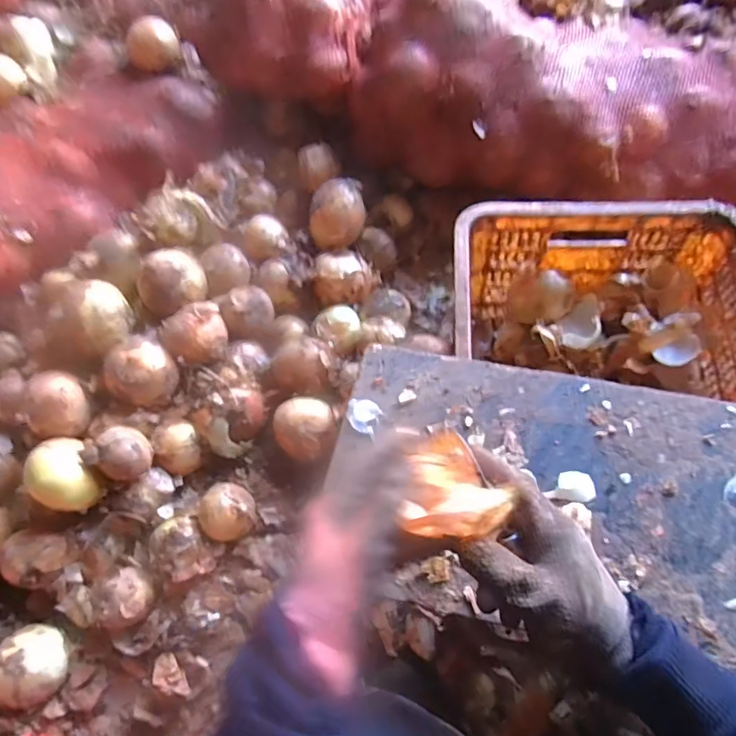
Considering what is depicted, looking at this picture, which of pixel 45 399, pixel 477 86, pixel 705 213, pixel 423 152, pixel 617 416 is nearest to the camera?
pixel 617 416

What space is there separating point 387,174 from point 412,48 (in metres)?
0.194

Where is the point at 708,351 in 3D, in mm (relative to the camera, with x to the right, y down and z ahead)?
(440, -20, 672)

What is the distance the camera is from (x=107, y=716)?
743 millimetres

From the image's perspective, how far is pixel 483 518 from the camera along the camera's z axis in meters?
0.337

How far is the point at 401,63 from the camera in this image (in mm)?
884

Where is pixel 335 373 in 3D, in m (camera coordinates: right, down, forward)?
(-0.046, 0.012, 0.837)

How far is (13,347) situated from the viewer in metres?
0.945

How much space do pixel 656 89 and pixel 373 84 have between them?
440 millimetres

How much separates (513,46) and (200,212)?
1.768 ft

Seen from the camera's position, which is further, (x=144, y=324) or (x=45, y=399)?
(x=144, y=324)

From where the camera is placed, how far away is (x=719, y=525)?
1.523 feet

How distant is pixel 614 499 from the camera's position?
48.6 centimetres

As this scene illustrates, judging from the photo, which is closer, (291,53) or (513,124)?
(513,124)

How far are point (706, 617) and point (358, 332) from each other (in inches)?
24.49

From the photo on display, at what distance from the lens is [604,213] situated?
26.05 inches

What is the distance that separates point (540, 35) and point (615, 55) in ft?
0.402

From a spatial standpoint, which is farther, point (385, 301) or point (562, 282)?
point (385, 301)

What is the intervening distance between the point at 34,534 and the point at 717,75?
122.6 centimetres

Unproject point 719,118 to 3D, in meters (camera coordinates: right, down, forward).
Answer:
(0.539, -0.377, 0.827)

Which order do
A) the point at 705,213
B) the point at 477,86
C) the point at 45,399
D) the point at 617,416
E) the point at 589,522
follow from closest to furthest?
the point at 589,522, the point at 617,416, the point at 705,213, the point at 45,399, the point at 477,86

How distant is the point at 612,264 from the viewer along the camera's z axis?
0.728 m

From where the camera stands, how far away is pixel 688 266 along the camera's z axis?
0.703 meters
